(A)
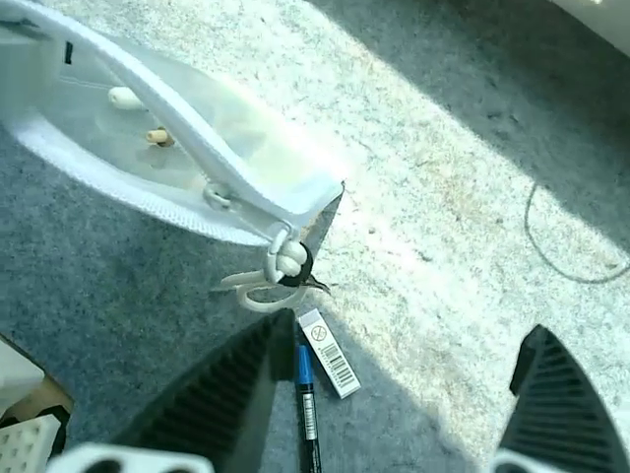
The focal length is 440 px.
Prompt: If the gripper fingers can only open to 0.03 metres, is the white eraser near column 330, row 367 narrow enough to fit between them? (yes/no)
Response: Yes

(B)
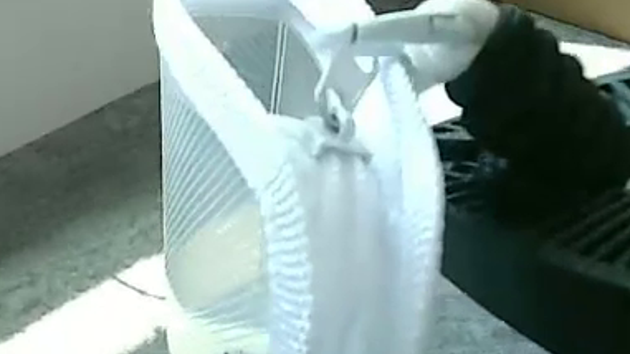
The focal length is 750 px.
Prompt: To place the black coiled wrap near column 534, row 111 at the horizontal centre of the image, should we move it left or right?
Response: Left

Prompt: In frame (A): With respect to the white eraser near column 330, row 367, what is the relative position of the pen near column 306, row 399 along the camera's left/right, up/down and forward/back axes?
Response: Left by 0.015 metres, then down by 0.020 metres, then forward by 0.000 metres

